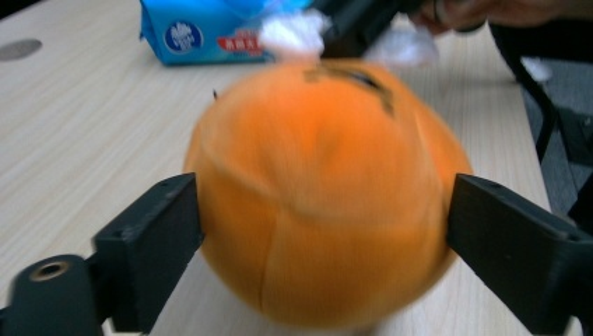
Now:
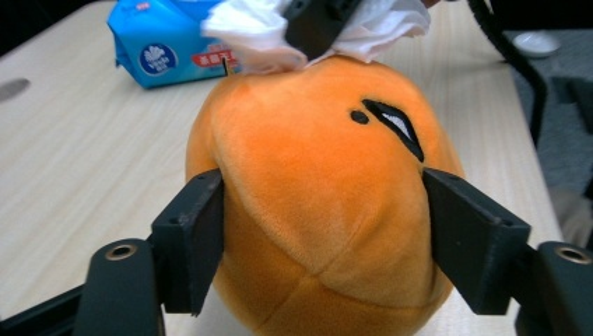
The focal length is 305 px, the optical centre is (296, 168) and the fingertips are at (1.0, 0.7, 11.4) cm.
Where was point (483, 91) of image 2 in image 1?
[495, 106]
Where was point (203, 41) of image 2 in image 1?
[232, 24]
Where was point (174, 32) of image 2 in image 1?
[205, 13]
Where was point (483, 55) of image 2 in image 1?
[496, 72]
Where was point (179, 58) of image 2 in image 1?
[205, 38]
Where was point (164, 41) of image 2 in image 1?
[193, 19]
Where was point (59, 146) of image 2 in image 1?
[74, 112]
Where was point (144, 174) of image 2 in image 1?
[163, 149]
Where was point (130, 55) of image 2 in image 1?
[156, 29]
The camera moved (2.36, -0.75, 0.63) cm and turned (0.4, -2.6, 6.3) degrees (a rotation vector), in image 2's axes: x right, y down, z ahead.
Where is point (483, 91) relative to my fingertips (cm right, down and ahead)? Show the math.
Same point in image 1: (495, 106)
Lens distortion: small
With the camera's turn undone = (495, 106) rotated by (-0.4, 2.6, -6.3) degrees = (507, 83)
Disparity in x = 507 - 483 = 24 px
Pixels from centre = 507 - 296 = 211 px
Depth = (focal length * move right - pixels from centre * move ahead) / disparity = (305 * 2.36 - 211 * 0.63) / 24 = (719.8 - 132.93) / 24 = 586.87 / 24 = 24.5 cm
Right of the camera: about 15.2 cm
Down from the camera: about -6.2 cm
From the fingertips = (right, down, depth) - fingertips = (15.2, -6.2, 24.5) - (1.0, 0.7, 11.4) = (14.2, -6.9, 13.1) cm
Would the fingertips close on that exact spot? no
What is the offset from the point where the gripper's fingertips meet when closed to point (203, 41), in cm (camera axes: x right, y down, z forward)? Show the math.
Same point in image 1: (232, 24)
Lens distortion: small
With the camera's turn undone = (232, 24) rotated by (-0.4, 2.6, -6.3) degrees = (231, 35)
Disparity in x = 231 - 203 = 28 px
Pixels from centre = 231 - 296 = -65 px
Depth = (focal length * move right - pixels from centre * move ahead) / disparity = (305 * 2.36 - (-65) * 0.63) / 28 = (719.8 - (-40.95)) / 28 = 760.75 / 28 = 27.2 cm
Right of the camera = (x - centre x) * depth / focal length = (203 - 296) * 27.2 / 305 = -8.3 cm
Down from the camera = (y - centre y) * depth / focal length = (41 - 168) * 27.2 / 305 = -11.3 cm
From the fingertips = (right, down, depth) - fingertips = (-8.3, -11.3, 27.2) - (1.0, 0.7, 11.4) = (-9.3, -12.0, 15.8) cm
Would the fingertips close on that exact spot? no
